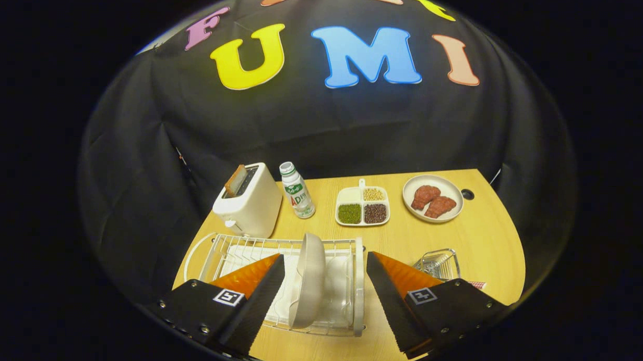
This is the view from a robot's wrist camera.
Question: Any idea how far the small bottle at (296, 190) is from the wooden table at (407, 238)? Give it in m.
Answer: 0.325 m

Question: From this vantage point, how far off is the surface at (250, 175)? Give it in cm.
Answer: 47.7 cm

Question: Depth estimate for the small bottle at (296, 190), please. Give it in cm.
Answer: 43.7 cm

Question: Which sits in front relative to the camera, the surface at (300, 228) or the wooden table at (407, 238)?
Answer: The wooden table at (407, 238)

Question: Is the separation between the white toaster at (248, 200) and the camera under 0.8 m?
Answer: Yes

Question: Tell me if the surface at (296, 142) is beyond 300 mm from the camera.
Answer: Yes

